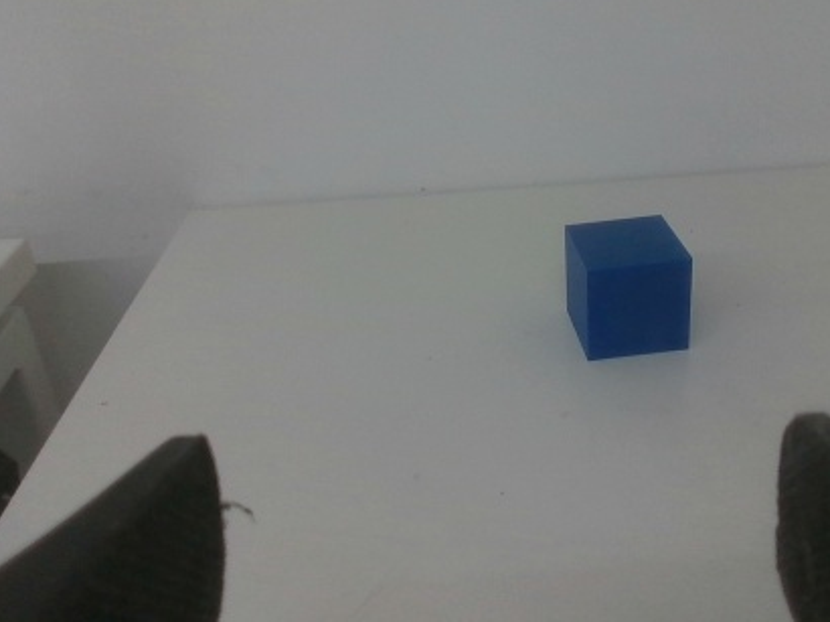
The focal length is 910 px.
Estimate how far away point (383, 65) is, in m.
0.614
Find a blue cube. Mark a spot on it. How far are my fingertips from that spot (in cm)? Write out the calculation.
Where the fingertips would meet: pixel (516, 482), depth ≈ 11.9 cm
Blue cube: pixel (628, 258), depth ≈ 42.6 cm
Ahead = object depth - fingertip depth = 42.6 - 11.9 = 30.7 cm
Right of the fingertips ≈ 6.2 cm
Down from the fingertips ≈ -3.0 cm
Straight-line distance = √(ahead² + right² + down²) = √(30.7² + 6.2² + (-3.0)²) = 31.5 cm
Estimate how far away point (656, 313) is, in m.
0.434
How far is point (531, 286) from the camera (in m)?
0.521
